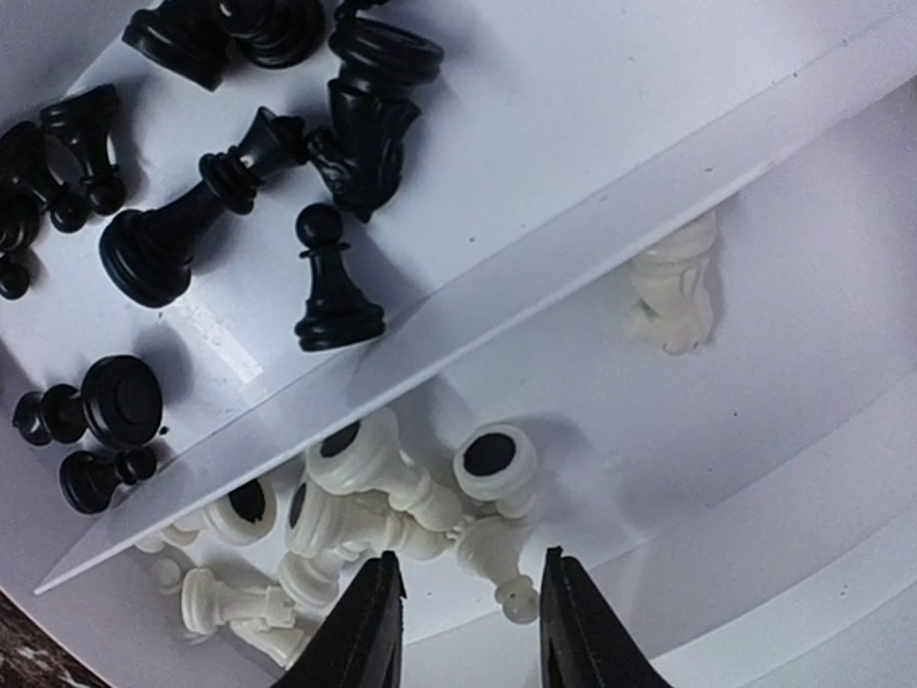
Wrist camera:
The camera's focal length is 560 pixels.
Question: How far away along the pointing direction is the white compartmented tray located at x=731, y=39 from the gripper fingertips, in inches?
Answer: around 1.3 inches

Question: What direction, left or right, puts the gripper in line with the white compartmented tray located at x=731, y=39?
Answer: right

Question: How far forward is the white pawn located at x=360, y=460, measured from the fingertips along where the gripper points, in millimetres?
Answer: around 9 millimetres

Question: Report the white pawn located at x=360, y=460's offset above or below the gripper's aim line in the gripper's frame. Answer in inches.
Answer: up 0.9 inches

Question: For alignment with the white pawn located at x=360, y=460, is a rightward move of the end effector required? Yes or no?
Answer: no

